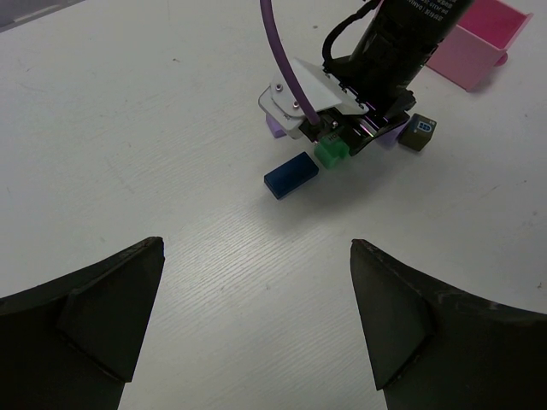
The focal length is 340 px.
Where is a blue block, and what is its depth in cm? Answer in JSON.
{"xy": [291, 174], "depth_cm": 39.0}
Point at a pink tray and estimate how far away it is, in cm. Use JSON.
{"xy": [479, 42], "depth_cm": 39.6}
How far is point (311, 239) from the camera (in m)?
0.380
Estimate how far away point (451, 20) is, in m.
0.236
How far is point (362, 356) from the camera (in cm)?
34.0
